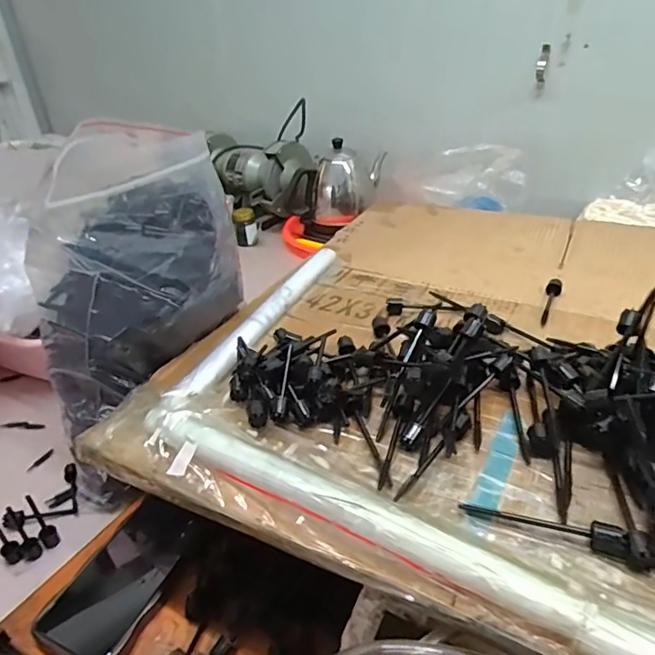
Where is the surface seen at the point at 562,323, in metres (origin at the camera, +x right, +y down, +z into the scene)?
(0.222, -0.003, 0.476)

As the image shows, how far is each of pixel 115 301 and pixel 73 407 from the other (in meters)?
0.124

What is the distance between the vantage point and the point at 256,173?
1041 millimetres

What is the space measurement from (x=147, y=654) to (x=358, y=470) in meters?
0.219

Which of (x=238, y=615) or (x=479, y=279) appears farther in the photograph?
(x=479, y=279)

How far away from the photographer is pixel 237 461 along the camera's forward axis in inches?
13.20

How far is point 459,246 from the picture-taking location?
65.5 centimetres

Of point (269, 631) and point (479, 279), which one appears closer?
point (269, 631)

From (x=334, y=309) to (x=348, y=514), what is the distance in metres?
0.256

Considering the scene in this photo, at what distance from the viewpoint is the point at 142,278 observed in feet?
1.450

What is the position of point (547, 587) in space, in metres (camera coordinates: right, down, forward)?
(0.108, 0.127, 0.247)

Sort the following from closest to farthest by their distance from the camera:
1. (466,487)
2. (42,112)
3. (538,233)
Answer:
(466,487) → (538,233) → (42,112)

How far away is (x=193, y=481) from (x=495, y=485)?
198mm

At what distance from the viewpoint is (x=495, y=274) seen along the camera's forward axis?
584 mm

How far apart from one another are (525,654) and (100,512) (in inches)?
16.06

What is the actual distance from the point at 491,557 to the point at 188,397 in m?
0.241

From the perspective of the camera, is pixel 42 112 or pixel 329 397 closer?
pixel 329 397

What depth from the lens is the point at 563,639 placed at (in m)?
0.235

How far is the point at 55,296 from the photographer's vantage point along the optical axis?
1.494ft

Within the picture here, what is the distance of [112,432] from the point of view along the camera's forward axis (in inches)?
15.10

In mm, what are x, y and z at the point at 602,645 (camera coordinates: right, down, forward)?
(124, 144, 228)

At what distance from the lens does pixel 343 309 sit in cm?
51.4

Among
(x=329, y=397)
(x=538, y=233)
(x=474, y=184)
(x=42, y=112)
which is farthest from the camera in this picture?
(x=42, y=112)
